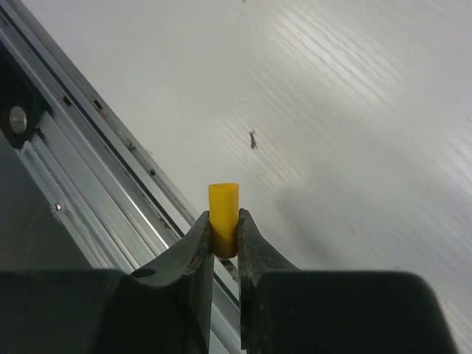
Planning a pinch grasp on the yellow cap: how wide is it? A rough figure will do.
1 cm

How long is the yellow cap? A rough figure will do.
3 cm

